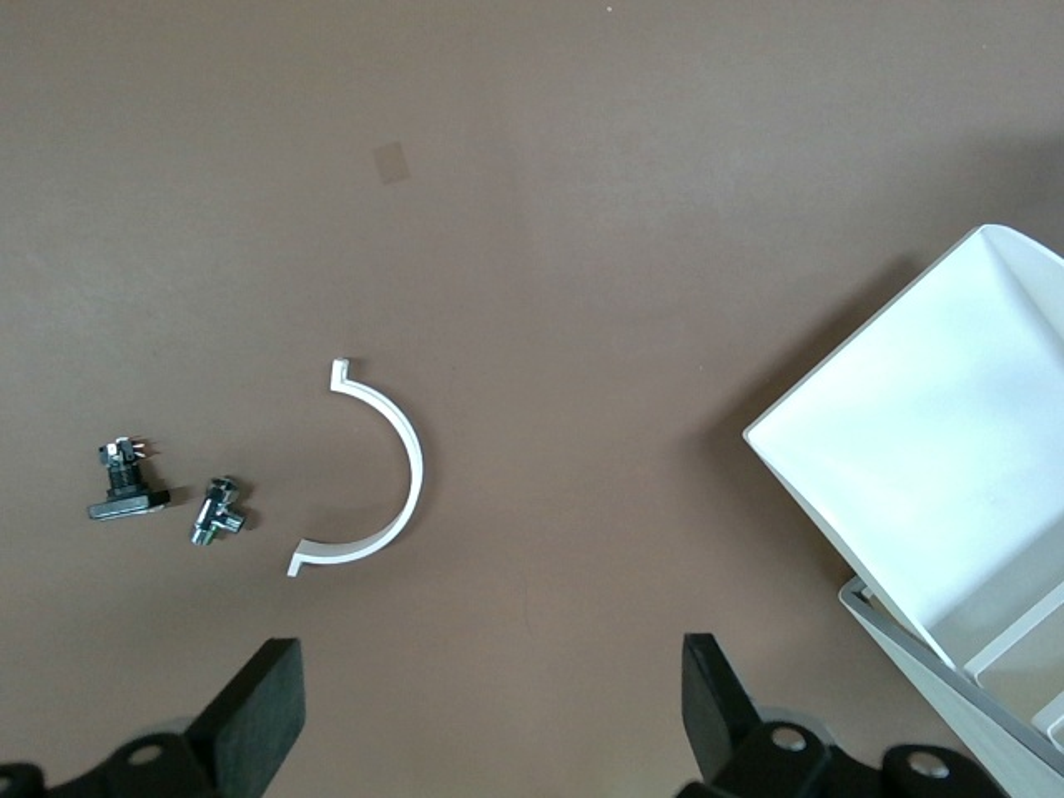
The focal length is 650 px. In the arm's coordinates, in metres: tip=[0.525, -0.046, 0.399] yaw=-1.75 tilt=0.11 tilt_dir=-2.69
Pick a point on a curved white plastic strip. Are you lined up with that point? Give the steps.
Curved white plastic strip: pixel (311, 552)
Spot straight below the gripper: (494, 394)
Gap right in the image ≈ -0.165 m
Gap up in the image ≈ -0.135 m
Image right, in the arm's axes = (cos(yaw), sin(yaw)) = (cos(-1.75), sin(-1.75)) = (-0.178, -0.984)
Image up, in the arm's axes = (-sin(yaw), cos(yaw)) = (0.984, -0.178)
Move = gap right · image right + gap up · image up = -0.165 · (-0.178, -0.984) + (-0.135) · (0.984, -0.178) = (-0.103, 0.186) m
New position = tip + move = (0.525, -0.046) + (-0.103, 0.186) = (0.422, 0.140) m
Length of the move = √((-0.103)² + 0.186²) = 0.213 m
Lined up (within 0.02 m)? 0.213 ≥ 0.02, so no
